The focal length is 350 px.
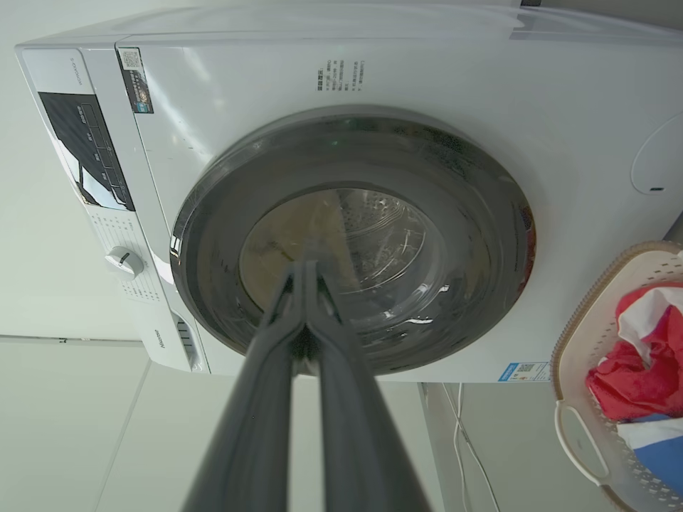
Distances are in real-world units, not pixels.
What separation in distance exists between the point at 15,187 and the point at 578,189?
4.536ft

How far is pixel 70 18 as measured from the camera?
703mm

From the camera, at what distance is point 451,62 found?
36.2cm

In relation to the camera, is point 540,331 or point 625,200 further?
point 540,331

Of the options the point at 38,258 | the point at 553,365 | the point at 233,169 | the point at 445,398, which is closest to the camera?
the point at 233,169

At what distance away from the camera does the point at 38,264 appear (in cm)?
112.6

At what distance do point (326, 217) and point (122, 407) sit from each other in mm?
1207

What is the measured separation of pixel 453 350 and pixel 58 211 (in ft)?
3.91

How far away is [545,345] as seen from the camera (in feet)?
2.23

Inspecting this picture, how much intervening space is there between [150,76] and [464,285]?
19.08 inches

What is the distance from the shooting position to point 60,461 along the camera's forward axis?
103.8 centimetres

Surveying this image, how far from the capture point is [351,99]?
0.38m

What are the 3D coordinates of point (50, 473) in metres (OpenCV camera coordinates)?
(-0.945, 0.715, 1.011)

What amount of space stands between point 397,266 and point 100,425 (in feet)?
4.06

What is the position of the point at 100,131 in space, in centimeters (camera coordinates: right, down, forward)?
(-28.8, -15.0, 38.3)

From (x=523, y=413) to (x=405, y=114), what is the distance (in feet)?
2.89

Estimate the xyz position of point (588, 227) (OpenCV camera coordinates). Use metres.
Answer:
(0.335, -0.039, 0.509)

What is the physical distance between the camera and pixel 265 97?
368mm

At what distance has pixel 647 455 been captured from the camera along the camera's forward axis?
0.44m

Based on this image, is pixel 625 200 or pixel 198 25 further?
pixel 625 200

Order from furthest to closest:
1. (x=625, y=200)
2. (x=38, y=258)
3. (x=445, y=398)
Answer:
(x=445, y=398), (x=38, y=258), (x=625, y=200)

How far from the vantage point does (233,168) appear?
0.36 m

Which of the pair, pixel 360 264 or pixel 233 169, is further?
pixel 360 264
